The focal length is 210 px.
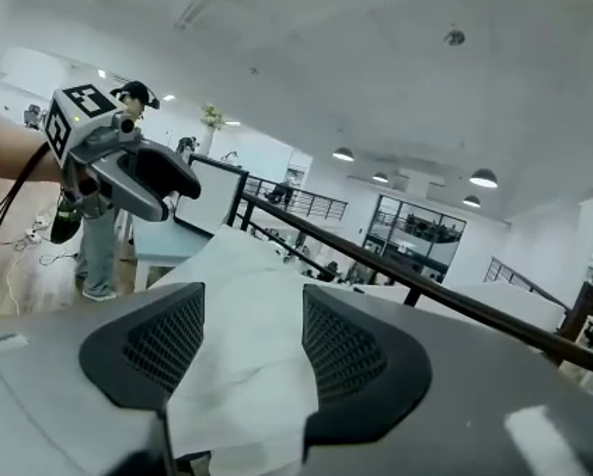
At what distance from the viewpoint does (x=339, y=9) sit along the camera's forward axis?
1.752 metres

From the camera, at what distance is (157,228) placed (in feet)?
3.489

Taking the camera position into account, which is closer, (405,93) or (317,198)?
(405,93)

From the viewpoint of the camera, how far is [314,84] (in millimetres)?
3912

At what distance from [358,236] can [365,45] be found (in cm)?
551.9

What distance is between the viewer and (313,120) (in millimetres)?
4947

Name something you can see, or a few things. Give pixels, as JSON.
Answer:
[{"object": "garment", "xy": [243, 409]}]

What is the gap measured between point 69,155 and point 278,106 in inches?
196.60

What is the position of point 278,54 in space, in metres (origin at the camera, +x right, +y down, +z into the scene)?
(-0.198, -3.363, 3.022)

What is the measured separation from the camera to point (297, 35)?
7.992 feet

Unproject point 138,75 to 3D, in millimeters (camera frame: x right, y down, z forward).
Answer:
(-2654, -2689, 2277)

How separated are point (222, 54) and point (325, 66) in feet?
6.679

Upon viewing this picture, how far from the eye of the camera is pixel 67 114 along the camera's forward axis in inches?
4.25

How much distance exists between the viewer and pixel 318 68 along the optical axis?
324.8cm

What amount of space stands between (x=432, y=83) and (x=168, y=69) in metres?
4.633

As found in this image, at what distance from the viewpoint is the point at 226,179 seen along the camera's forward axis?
1.148 m

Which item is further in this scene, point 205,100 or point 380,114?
point 380,114

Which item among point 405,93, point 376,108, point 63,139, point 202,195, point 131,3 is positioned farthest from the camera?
point 376,108
